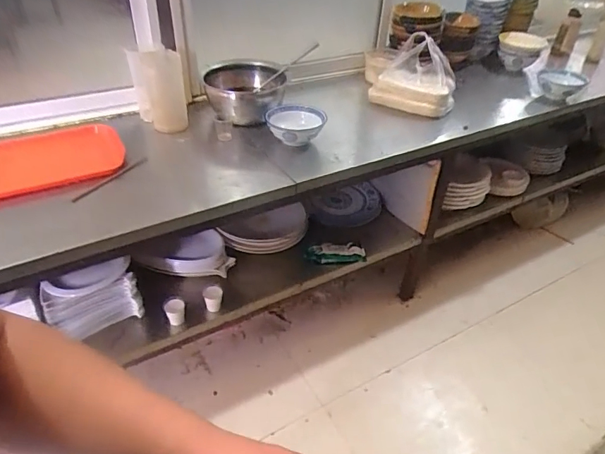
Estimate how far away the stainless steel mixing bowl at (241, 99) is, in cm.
141.9
